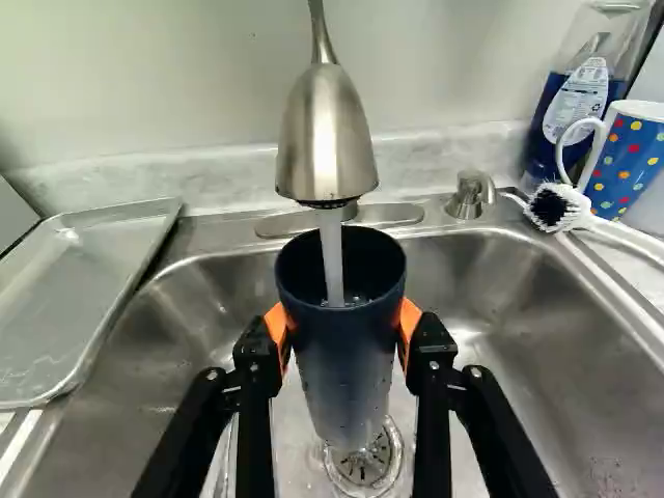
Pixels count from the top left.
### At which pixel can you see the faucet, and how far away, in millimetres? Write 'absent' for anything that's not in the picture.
(327, 135), 111 mm

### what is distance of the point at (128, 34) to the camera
Its depth is about 294 mm.

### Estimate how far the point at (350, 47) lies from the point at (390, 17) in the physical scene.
Best guess: 59 mm.

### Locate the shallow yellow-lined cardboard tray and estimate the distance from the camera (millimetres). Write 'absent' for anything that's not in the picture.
absent

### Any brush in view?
yes

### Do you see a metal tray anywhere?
yes

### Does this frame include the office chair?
no

